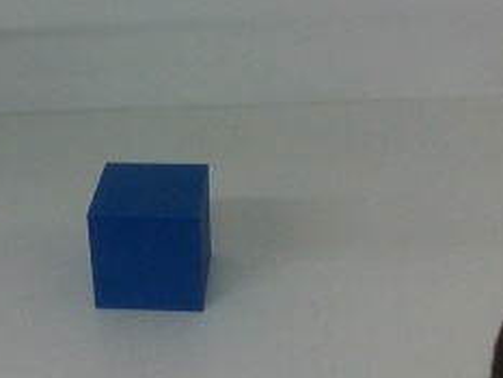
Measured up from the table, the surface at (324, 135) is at 0.0 cm.
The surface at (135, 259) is 2.9 cm above the table.
